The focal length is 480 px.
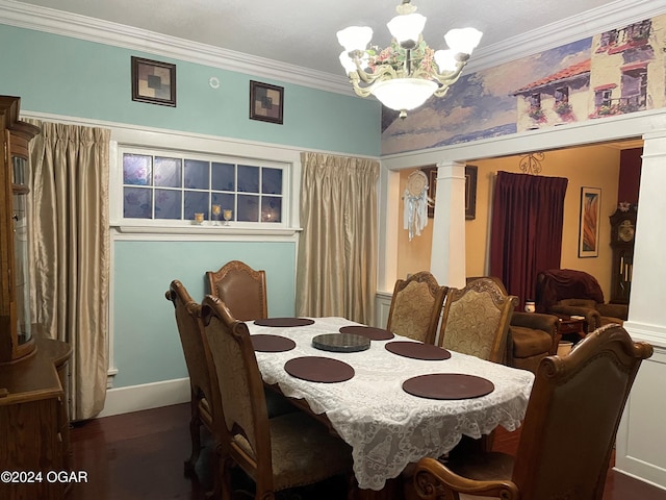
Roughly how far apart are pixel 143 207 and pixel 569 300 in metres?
4.48

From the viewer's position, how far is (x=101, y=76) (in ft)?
10.8

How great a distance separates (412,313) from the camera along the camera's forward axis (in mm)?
3238

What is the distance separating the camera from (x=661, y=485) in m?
2.62

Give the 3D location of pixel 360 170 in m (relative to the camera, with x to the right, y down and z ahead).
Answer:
(0.25, -0.73, 4.43)

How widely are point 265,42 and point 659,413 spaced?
3.40m

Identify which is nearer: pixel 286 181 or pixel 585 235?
pixel 286 181

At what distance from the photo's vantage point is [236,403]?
1887 mm

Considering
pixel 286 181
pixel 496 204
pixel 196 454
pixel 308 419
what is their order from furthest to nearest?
1. pixel 496 204
2. pixel 286 181
3. pixel 196 454
4. pixel 308 419

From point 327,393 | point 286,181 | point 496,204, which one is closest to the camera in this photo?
point 327,393

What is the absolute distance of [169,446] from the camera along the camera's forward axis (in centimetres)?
295

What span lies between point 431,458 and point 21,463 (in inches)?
61.9

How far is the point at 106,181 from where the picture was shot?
3.28 metres

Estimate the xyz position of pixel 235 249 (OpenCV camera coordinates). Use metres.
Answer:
(-0.79, 0.00, 3.91)

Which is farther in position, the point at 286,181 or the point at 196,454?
the point at 286,181

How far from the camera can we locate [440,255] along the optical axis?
4.02 m

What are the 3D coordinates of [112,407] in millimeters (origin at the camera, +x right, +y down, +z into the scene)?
(-1564, 1120, 3436)

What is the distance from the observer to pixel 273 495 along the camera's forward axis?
1.78m

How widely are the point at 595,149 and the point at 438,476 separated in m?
5.85

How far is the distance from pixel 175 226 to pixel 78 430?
1512 mm

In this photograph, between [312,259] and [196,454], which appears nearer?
[196,454]

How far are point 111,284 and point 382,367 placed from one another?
2150mm

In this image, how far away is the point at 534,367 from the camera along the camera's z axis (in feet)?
13.8
